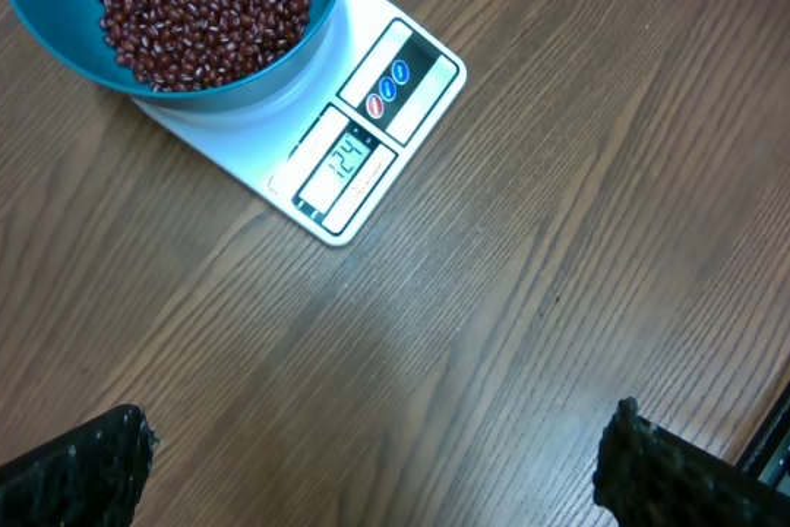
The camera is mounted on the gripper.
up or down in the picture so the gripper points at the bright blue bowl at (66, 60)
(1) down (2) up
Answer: (2)
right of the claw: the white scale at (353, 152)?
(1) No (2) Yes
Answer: (1)
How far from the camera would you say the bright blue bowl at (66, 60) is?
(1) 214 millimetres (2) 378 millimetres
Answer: (1)
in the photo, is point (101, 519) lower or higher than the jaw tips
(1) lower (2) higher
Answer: (1)
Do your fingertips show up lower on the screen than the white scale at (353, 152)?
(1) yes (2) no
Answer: (1)
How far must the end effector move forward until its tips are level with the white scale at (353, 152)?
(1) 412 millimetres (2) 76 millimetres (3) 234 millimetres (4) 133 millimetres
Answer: (3)
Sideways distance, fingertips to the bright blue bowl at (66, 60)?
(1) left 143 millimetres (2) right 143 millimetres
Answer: (1)
